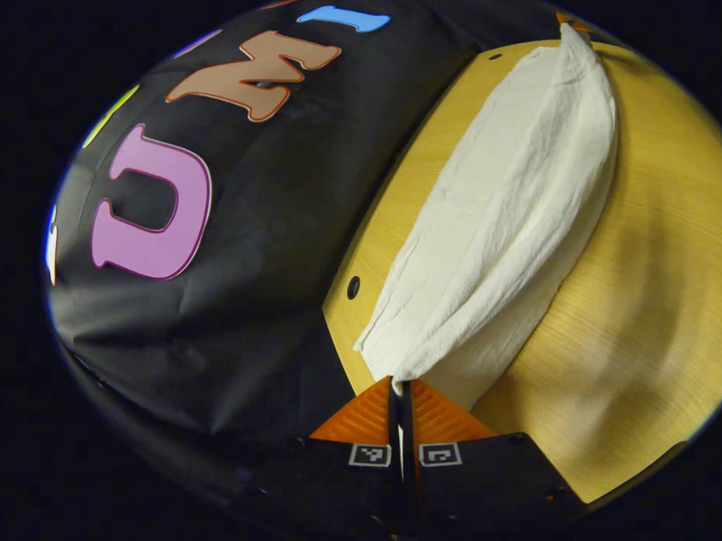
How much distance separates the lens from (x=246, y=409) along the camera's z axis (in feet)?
1.683

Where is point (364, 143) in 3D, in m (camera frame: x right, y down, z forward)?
(-0.005, -0.340, 0.504)

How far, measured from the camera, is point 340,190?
1.779 ft

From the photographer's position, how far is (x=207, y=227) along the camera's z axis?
420 millimetres

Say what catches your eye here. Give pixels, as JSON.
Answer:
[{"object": "wooden table", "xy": [663, 301]}, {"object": "white trousers", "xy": [518, 218]}]

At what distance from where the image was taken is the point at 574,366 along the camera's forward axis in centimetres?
11.5

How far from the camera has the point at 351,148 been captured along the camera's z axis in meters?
0.497

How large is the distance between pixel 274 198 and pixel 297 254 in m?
0.163

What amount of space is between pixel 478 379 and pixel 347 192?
51.9 centimetres

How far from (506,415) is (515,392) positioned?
0.088 ft

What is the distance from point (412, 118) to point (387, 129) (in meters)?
0.095

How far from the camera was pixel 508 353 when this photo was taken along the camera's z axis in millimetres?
154

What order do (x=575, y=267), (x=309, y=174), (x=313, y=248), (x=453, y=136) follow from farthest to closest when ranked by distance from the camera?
1. (x=313, y=248)
2. (x=309, y=174)
3. (x=453, y=136)
4. (x=575, y=267)

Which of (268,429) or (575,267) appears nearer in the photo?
(575,267)

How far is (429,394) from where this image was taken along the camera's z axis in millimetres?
107

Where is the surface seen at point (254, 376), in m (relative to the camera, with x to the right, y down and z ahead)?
(-0.299, 0.315, 0.551)

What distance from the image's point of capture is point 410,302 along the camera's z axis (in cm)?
32.9

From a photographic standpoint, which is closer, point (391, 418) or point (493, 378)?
point (391, 418)
